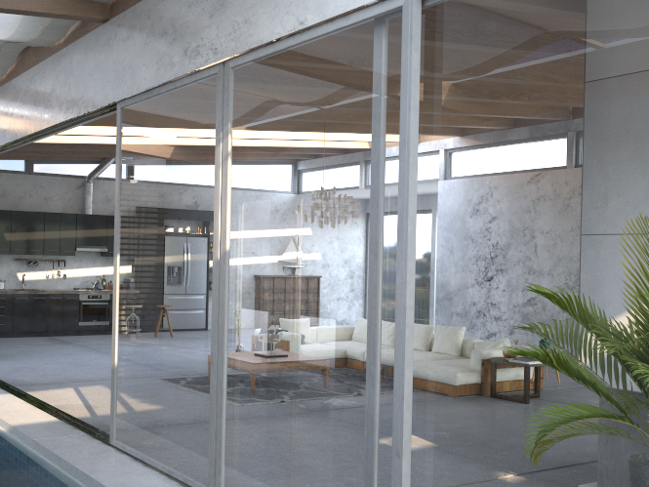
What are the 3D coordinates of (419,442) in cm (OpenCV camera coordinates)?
(43, 91, 391)

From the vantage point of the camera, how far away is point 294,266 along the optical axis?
468 cm

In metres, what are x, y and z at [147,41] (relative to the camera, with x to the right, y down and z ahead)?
(-1.30, -1.49, 6.43)

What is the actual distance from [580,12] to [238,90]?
251cm

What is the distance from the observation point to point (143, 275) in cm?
641

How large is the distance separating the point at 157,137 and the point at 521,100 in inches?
136

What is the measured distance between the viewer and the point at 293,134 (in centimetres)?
473

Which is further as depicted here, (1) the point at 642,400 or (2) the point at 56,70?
(2) the point at 56,70

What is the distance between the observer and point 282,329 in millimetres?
4764

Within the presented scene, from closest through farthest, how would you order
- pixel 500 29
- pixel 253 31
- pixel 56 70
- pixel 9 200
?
pixel 500 29 < pixel 253 31 < pixel 56 70 < pixel 9 200

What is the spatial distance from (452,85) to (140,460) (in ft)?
12.9

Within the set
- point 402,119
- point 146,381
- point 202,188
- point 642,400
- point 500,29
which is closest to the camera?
point 642,400

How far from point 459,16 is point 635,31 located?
94 cm

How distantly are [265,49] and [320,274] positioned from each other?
4.63 ft

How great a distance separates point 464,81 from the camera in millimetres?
3742

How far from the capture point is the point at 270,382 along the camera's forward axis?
485 centimetres

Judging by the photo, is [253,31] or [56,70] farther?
[56,70]

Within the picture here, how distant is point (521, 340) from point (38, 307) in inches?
543

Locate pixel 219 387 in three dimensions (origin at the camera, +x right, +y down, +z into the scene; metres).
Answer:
(-0.65, 0.90, 5.36)

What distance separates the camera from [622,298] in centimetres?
303

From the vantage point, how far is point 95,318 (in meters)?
16.4

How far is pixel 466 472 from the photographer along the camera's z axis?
144 inches

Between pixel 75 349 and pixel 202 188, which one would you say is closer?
pixel 202 188
